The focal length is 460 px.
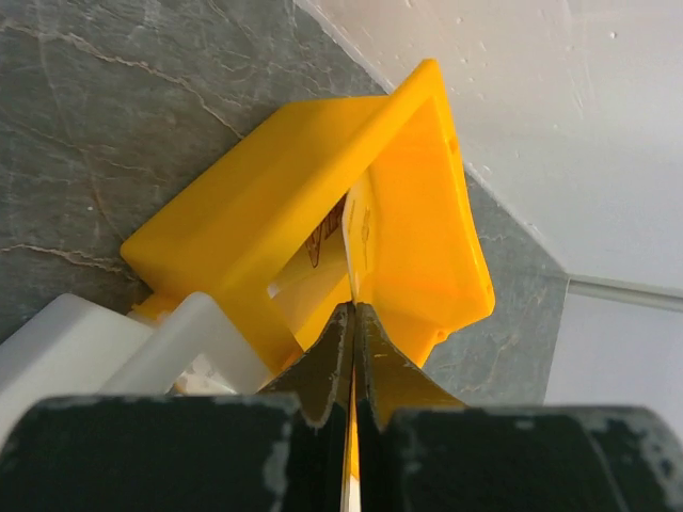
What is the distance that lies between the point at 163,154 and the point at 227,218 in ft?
0.16

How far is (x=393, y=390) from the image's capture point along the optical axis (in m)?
0.08

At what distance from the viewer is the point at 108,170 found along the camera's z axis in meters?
0.16

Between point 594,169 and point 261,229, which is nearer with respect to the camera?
point 261,229

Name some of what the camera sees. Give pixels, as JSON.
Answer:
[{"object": "thin pale card", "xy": [355, 240]}, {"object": "orange bin", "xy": [264, 203]}]

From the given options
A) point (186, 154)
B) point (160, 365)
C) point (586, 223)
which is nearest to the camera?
point (160, 365)

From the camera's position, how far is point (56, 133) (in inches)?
5.79

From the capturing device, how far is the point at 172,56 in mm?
172

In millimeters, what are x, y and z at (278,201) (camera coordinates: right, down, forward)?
(-19, -17, 141)

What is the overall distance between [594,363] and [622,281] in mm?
136

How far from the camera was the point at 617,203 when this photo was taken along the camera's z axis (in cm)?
37.4

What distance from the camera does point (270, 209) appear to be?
13.9cm

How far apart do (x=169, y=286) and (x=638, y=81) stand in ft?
0.75

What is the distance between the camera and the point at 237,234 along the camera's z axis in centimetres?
13.7

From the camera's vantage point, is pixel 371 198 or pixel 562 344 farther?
pixel 562 344

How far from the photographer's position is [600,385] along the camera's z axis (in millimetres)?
690

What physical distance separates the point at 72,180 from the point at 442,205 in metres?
0.14

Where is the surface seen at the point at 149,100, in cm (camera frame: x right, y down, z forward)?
(-6.8, -5.6, 16.8)
